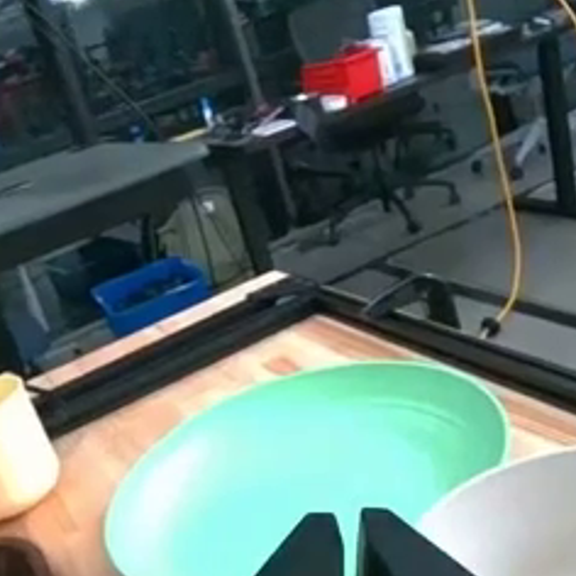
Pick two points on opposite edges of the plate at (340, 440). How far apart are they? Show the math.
Actual size ≈ 23.9 cm
Edge pixels: (105, 524), (504, 457)
Size in pixels = sqrt((504 - 105)^2 + (524 - 457)^2) = 405 px
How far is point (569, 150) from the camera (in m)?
3.159
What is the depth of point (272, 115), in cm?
244.0
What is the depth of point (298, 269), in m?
3.632
